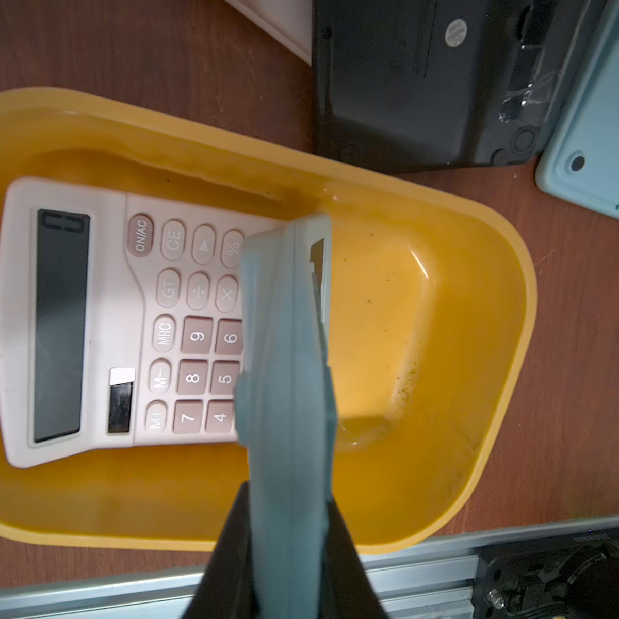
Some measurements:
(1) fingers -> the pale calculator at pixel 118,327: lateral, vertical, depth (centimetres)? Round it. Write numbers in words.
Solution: eight centimetres left, zero centimetres up and eight centimetres forward
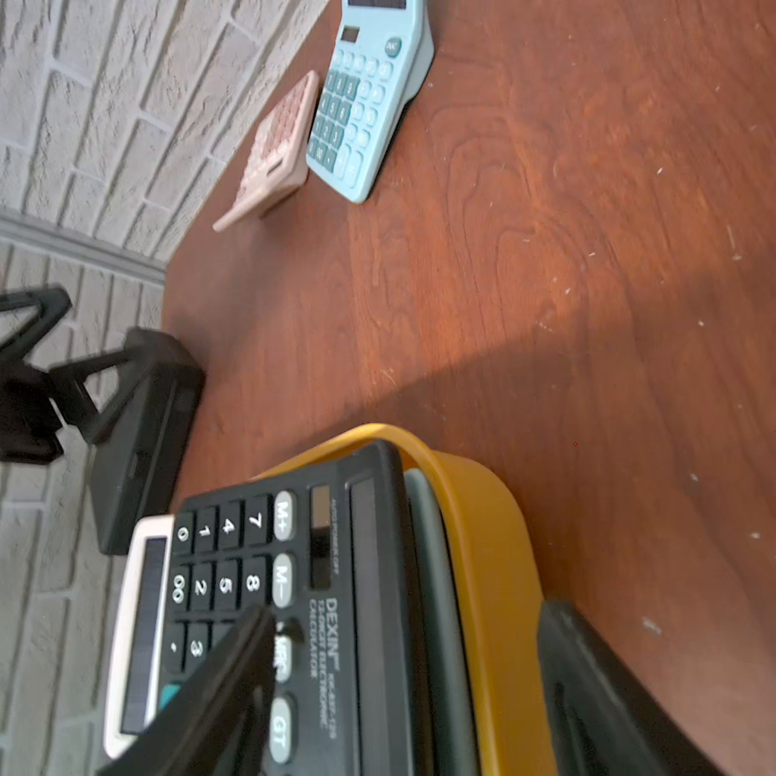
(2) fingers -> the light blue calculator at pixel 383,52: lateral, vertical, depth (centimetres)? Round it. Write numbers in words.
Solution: two centimetres left, fourteen centimetres up and thirty centimetres forward
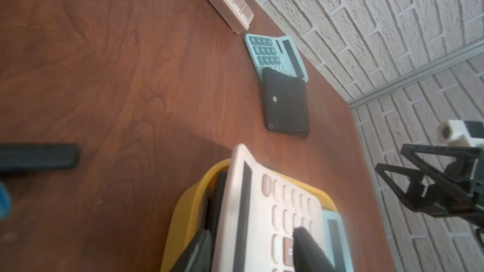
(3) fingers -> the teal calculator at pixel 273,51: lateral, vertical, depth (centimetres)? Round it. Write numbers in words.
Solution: four centimetres right, three centimetres up and thirty-eight centimetres forward
